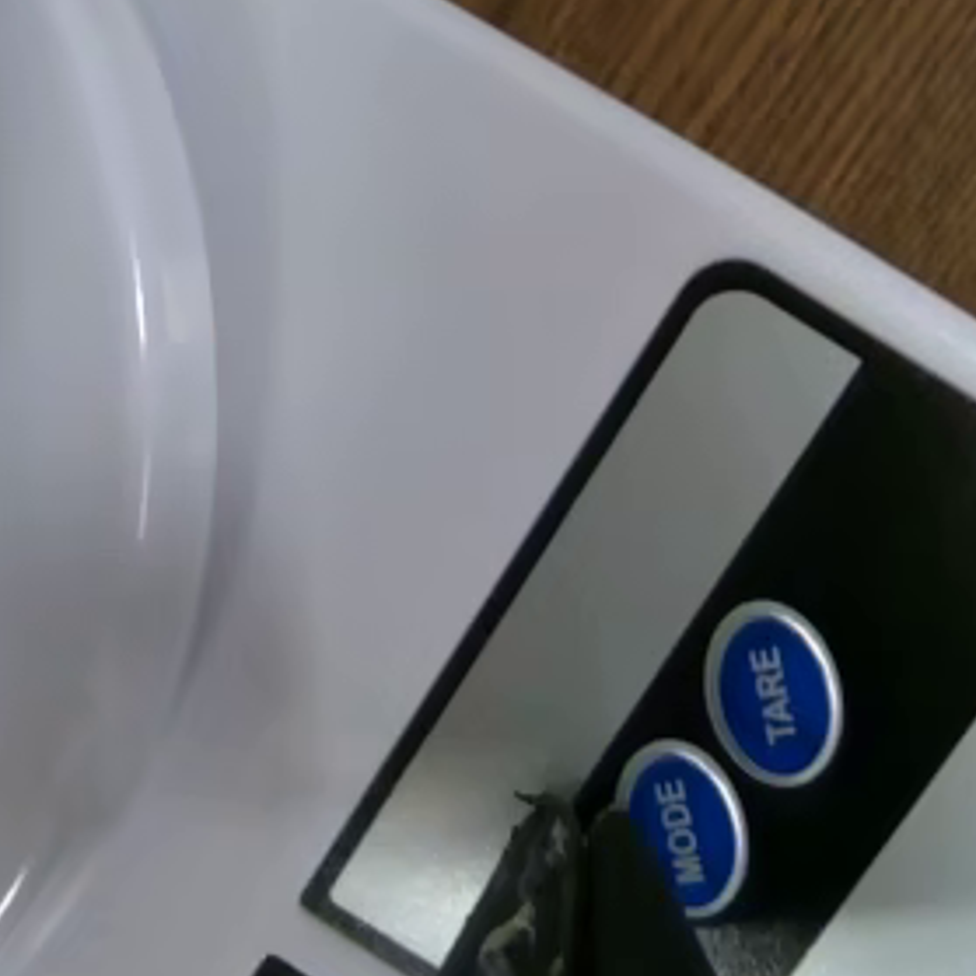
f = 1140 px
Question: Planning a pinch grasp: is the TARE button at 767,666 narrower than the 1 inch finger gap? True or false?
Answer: true

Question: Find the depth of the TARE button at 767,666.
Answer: It's roughly 3.7 inches from the lens.

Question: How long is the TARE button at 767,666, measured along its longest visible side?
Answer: About 0.6 inches.

